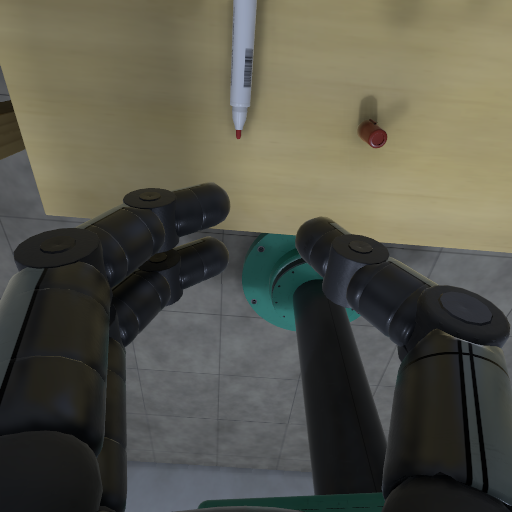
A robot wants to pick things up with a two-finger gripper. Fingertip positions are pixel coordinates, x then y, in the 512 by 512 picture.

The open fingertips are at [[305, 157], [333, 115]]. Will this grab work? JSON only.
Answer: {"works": false, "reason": "misses"}

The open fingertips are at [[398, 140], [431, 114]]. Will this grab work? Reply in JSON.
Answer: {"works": false, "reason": "misses"}

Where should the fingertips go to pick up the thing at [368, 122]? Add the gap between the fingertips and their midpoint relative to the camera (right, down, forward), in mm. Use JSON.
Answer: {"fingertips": [[352, 150], [386, 109]], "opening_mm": 36, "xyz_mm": [86, -96, 247]}

